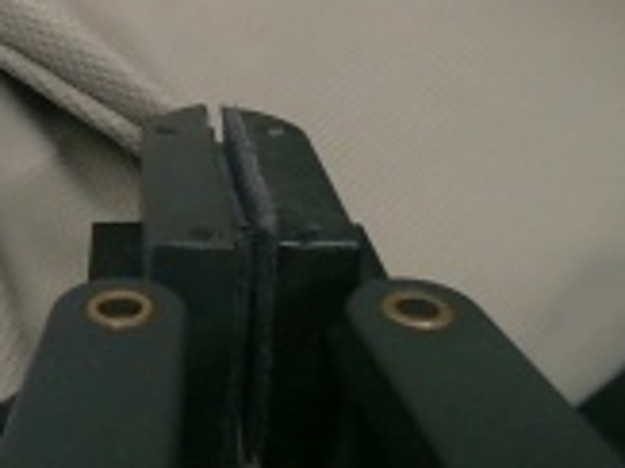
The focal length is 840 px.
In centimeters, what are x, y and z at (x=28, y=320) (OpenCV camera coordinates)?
(-3.4, 1.1, 9.6)

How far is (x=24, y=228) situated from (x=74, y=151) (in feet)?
0.044

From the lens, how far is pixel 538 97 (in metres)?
0.157

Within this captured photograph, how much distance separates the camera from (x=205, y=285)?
79mm

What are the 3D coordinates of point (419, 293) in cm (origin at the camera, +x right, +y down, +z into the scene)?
(0.9, 0.5, 7.7)

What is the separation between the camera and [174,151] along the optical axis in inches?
3.79

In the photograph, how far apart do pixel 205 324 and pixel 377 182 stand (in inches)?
2.14

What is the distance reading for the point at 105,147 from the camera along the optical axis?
10.8 cm

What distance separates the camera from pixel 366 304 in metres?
0.075

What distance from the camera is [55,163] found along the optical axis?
10.4 centimetres

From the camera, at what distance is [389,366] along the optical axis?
2.67 inches

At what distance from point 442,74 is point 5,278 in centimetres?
8.4

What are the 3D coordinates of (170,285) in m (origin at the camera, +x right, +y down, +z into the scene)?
(-0.014, 0.005, 0.079)

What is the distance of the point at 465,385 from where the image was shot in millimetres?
67

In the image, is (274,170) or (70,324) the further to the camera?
(274,170)

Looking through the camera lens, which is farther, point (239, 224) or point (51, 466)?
point (239, 224)

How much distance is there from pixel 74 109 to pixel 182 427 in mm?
57

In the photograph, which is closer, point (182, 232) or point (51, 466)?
point (51, 466)

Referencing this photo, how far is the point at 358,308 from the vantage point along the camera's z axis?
7.5cm

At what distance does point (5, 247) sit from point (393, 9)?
83 mm
